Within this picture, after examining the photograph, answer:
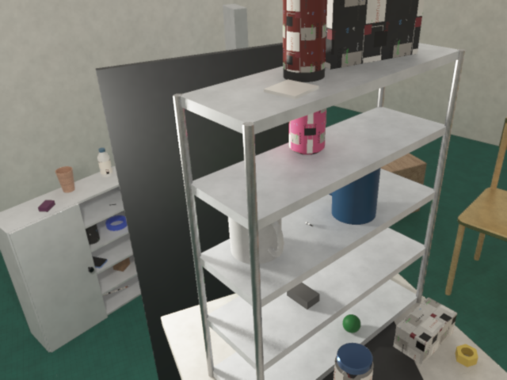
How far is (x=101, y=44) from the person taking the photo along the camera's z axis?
3243 millimetres

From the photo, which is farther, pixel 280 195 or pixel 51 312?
pixel 51 312

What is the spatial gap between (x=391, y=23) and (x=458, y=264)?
221.8cm

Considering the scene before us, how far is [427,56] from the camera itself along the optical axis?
824 millimetres

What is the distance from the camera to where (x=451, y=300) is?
2435 millimetres

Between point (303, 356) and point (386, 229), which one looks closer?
point (303, 356)

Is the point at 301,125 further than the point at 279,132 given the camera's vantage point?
No

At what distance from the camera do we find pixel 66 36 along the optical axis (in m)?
3.046

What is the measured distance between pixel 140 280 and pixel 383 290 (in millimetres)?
728

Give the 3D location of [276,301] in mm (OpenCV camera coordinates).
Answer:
(46, 218, 934)

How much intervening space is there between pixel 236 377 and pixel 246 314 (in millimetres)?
149

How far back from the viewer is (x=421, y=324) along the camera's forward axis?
39.34 inches

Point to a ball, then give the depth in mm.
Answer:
(351, 323), 1024 mm

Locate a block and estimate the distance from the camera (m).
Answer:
[303, 295], 0.918 m

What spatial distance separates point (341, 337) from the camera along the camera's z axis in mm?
1036

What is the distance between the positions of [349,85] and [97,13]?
289.5 centimetres

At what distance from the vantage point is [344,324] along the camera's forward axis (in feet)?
3.394

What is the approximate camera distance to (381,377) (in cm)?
96.3

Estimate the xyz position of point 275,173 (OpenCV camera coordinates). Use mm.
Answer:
(36, -26, 779)
